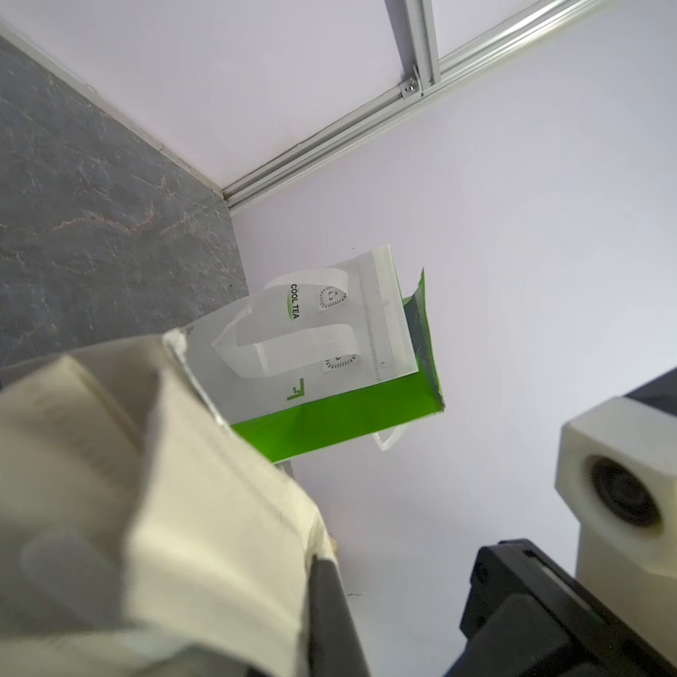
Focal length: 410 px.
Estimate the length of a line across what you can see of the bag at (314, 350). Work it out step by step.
Physical size ≈ 14.1 cm
Edge pixels: (292, 273), (340, 441)
Size in the image = √((340 - 292)² + (441 - 273)²) = 175 px
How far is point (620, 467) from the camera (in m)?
0.091
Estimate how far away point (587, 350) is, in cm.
58.1
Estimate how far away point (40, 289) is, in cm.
34.8
